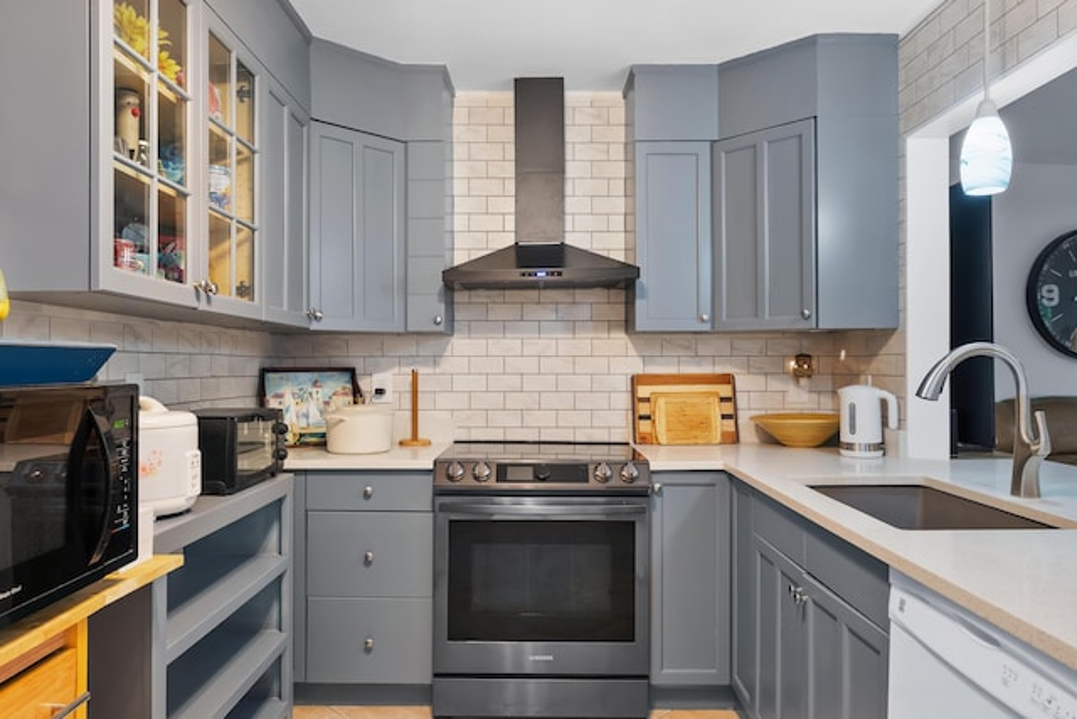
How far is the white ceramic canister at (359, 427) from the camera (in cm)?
265.4
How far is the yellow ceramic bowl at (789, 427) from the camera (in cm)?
289.3
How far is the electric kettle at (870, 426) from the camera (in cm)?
259.4
